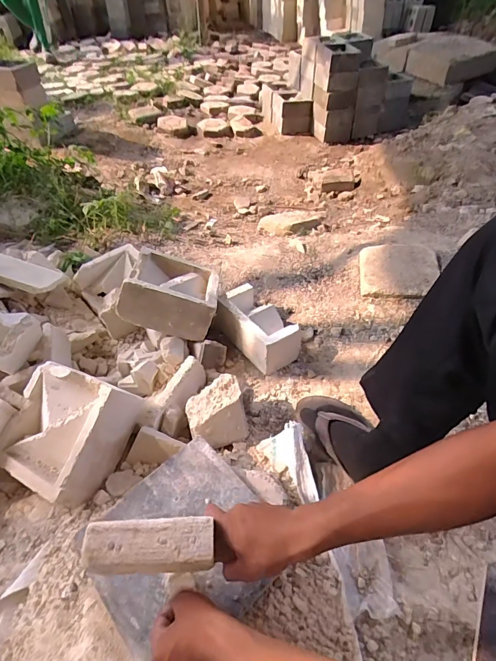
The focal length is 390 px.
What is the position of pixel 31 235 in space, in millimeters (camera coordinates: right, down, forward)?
(-694, -307, 1271)

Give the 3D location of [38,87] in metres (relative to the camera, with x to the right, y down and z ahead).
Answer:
(-1.087, -1.269, 2.052)

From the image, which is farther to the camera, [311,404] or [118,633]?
[311,404]

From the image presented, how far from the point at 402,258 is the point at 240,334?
0.502m

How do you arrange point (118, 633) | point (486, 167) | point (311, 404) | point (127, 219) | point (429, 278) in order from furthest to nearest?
point (486, 167)
point (127, 219)
point (429, 278)
point (311, 404)
point (118, 633)

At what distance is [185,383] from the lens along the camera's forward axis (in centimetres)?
77.7

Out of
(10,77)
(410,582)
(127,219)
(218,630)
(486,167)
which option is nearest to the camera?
(218,630)

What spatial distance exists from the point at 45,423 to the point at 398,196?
1.683 m

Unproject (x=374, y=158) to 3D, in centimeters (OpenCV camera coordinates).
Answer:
(64.8, -88.4, 197.8)

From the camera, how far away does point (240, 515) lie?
1.549ft

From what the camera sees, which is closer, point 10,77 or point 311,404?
point 311,404

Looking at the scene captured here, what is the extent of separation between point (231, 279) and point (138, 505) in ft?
2.157

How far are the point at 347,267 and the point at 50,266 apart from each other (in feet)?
2.681

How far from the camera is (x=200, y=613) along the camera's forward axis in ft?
1.390

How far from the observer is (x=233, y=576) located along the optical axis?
0.469m

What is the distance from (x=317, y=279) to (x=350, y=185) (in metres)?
1.109

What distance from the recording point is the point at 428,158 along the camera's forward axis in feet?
5.446

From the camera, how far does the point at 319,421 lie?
0.720 metres

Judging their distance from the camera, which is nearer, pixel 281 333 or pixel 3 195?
pixel 281 333

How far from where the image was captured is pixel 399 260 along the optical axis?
103.4cm

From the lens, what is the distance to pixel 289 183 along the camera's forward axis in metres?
2.063

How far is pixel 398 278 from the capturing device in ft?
3.306

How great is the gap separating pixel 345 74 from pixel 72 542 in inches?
108.85
